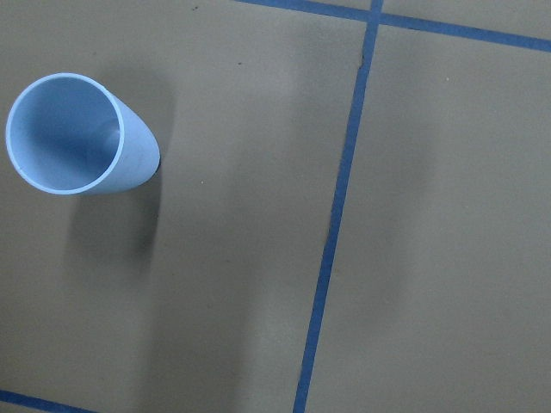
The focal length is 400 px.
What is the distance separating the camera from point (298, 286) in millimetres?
350

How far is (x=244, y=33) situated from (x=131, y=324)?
11.01 inches

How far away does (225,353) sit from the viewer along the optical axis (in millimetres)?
353

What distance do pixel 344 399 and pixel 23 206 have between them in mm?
337

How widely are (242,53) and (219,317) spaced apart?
23.6 centimetres

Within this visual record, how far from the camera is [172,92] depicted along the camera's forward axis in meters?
0.36

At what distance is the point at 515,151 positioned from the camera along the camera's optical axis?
343 millimetres

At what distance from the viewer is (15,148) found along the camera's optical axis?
0.26 meters

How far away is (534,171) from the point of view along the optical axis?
1.121 feet

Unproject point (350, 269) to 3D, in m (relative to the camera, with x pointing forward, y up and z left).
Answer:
(0.348, -0.057, -0.065)

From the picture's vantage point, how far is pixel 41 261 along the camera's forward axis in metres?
0.36

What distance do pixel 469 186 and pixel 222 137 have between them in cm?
22.0

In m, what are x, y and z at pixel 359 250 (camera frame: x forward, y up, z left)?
(0.348, -0.040, -0.072)

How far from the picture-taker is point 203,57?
14.06 inches

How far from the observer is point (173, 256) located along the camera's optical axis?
0.36 metres

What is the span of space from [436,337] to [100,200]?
1.052 ft

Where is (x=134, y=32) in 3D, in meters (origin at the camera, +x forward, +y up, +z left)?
(0.360, 0.157, 0.129)

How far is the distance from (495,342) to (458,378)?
4.4 cm
